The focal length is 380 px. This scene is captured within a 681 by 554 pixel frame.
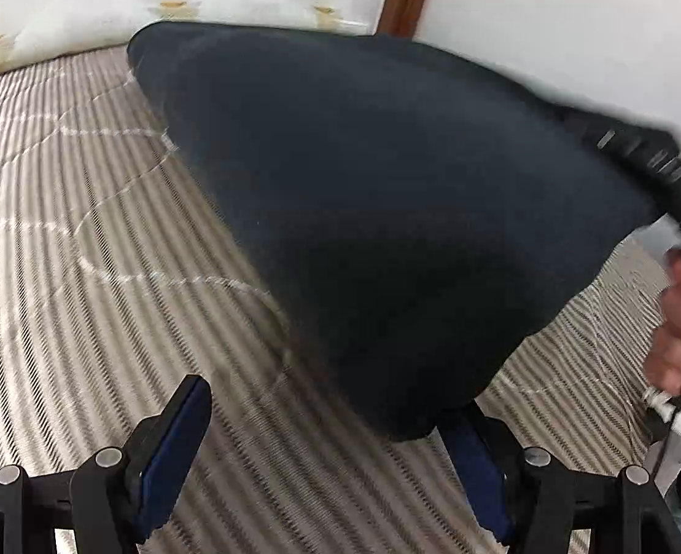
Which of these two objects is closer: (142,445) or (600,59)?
(142,445)

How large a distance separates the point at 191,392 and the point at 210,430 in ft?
0.084

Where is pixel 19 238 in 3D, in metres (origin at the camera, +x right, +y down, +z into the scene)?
(-0.162, -0.020, 0.139)

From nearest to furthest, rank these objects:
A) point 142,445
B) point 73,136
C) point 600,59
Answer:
point 142,445, point 73,136, point 600,59

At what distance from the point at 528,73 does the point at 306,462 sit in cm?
61.0

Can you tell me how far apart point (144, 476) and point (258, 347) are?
8.0cm

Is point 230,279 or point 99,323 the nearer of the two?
point 99,323

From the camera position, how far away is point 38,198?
0.157 metres

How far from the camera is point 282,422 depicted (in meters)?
0.124

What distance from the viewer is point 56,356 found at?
113 millimetres

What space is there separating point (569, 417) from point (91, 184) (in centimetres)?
28.6

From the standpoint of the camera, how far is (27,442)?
0.088 metres

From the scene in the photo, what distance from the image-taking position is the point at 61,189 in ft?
0.545

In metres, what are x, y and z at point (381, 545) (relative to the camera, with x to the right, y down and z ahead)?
(0.015, 0.090, 0.103)

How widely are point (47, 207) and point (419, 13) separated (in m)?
0.679

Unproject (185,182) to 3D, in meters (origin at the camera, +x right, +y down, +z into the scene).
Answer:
(-0.087, -0.053, 0.194)

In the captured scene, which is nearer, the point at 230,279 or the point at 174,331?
the point at 174,331

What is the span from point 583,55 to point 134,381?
2.053ft

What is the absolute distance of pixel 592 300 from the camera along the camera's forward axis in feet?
0.733

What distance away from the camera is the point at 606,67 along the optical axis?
1.223 ft

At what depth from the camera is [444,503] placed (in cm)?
11.7

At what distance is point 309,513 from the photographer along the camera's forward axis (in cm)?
10.5

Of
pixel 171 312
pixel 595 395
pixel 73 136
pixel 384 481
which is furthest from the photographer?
pixel 73 136
